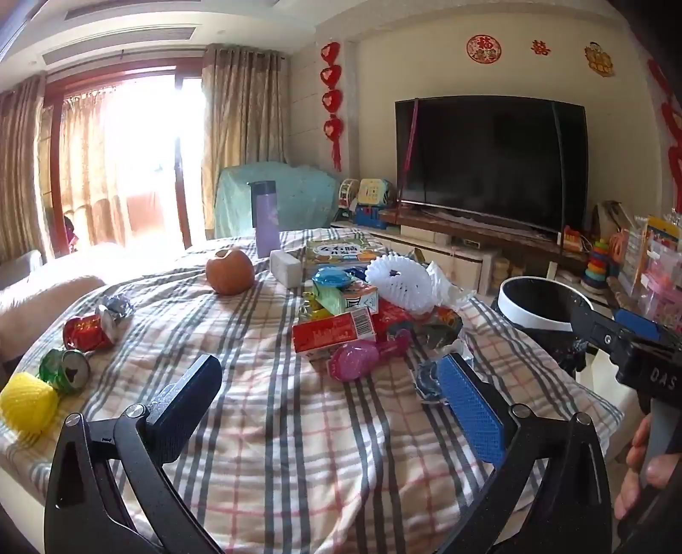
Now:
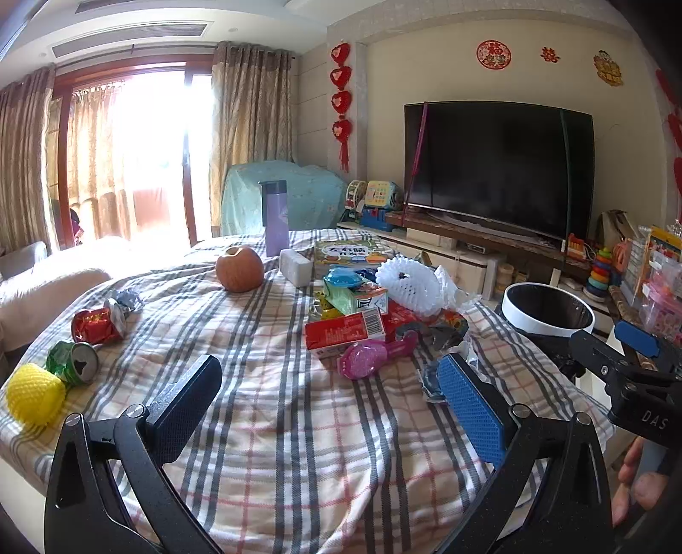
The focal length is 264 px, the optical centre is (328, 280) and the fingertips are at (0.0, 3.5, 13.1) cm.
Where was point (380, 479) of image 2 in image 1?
[371, 485]
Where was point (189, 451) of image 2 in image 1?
[179, 458]
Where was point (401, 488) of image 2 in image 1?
[394, 494]
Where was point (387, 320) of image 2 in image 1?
[378, 319]
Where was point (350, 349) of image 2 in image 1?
[340, 350]
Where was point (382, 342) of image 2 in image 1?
[373, 342]
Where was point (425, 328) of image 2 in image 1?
[418, 326]
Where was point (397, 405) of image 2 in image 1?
[390, 407]
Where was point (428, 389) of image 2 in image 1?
[421, 390]
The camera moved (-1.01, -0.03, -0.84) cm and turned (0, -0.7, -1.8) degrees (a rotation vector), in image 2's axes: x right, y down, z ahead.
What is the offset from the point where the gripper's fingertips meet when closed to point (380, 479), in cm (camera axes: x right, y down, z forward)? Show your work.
Same point in image 1: (371, 485)
Lens distortion: too large to triangulate
Depth ≈ 15.0 cm
Right of the camera ≈ 3.8 cm
Down from the camera ≈ 14.6 cm
Offset = (right, down, depth) - fingertips = (3.8, 14.6, 15.0) - (0.0, 3.5, 13.1) = (3.8, 11.1, 1.9) cm
Between the fingers? no
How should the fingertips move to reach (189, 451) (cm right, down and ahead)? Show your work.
Same point in image 1: (179, 458)
Lens distortion: too large to triangulate
Depth ≈ 16.9 cm
Right of the camera ≈ -12.0 cm
Down from the camera ≈ 14.8 cm
Offset = (right, down, depth) - fingertips = (-12.0, 14.8, 16.9) - (0.0, 3.5, 13.1) = (-12.0, 11.3, 3.8) cm
Between the fingers? no
